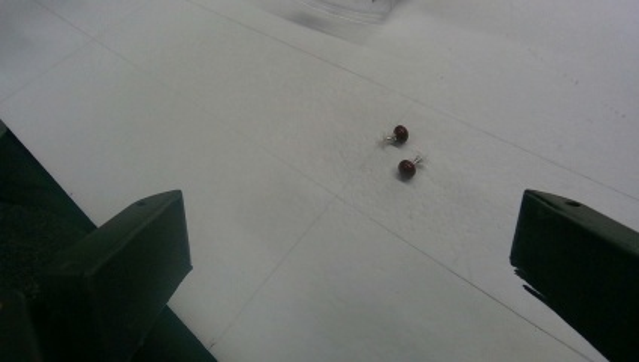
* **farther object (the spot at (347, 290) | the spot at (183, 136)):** spot at (183, 136)
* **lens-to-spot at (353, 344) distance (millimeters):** 161
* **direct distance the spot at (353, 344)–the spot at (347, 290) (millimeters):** 26
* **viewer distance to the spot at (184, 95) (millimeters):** 265
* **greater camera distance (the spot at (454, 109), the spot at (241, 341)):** spot at (454, 109)
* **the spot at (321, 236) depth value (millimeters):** 191
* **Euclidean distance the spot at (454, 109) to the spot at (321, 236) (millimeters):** 127
